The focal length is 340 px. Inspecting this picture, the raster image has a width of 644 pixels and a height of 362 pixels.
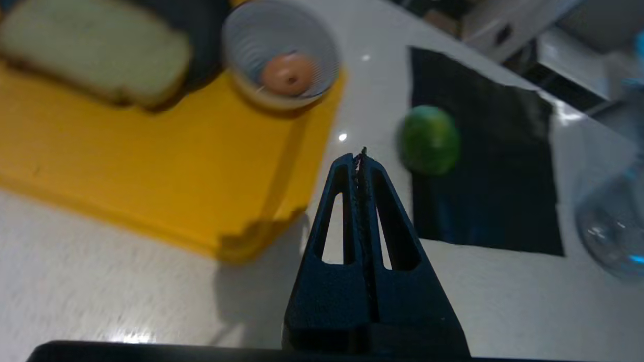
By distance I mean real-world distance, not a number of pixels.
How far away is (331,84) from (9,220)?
28.9cm

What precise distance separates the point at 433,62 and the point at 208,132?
345 millimetres

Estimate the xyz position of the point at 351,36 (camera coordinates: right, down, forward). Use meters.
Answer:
(0.040, -0.195, 0.446)

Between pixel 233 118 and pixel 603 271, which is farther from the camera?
pixel 603 271

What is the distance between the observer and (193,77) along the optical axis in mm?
322

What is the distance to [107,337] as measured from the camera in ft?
0.82

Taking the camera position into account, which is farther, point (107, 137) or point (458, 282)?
point (458, 282)

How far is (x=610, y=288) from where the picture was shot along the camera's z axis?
0.48 meters

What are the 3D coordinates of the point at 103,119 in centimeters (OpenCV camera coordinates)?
(-19.8, -5.6, 29.9)

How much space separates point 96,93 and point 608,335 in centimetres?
66.7

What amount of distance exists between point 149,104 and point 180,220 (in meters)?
0.11

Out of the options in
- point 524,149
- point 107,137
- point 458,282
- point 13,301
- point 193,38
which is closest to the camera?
point 13,301

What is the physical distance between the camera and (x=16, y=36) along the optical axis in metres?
0.26

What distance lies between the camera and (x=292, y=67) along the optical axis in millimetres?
337

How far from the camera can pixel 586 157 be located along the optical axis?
567mm

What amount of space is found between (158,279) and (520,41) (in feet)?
5.57

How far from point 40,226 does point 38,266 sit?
3.1 centimetres

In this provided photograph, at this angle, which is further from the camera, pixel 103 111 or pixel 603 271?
pixel 603 271

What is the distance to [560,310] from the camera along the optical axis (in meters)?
0.43

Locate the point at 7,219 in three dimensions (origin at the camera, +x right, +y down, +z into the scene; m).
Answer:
(-0.241, 0.030, 0.252)

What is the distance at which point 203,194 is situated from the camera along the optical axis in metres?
0.31

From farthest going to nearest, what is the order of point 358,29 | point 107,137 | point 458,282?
point 358,29 > point 458,282 > point 107,137

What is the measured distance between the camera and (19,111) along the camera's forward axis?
0.28 metres
